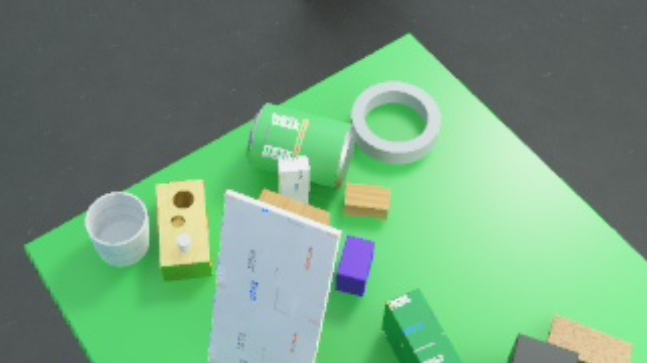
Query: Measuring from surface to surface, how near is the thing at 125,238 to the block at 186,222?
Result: ~10 millimetres
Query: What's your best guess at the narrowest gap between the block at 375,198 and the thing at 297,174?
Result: ~40 millimetres
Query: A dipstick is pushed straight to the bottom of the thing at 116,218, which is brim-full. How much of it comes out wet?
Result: ~50 millimetres
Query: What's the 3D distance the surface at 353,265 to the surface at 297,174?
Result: ~112 millimetres
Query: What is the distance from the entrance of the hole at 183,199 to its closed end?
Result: ~28 millimetres
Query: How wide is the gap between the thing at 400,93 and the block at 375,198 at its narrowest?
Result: ~47 millimetres
